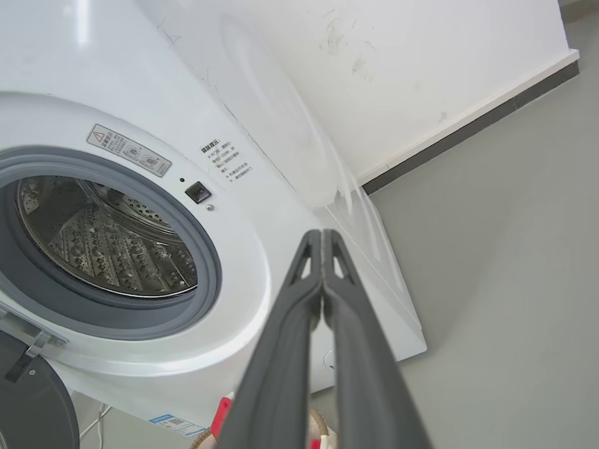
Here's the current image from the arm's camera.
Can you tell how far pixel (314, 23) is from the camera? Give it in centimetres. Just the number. 76.0
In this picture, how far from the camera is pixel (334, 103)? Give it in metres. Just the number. 0.870
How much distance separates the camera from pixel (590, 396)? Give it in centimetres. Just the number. 37.1
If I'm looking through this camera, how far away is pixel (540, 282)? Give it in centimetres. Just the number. 51.0
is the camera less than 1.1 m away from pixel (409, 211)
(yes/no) yes
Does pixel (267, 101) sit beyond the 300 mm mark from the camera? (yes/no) yes
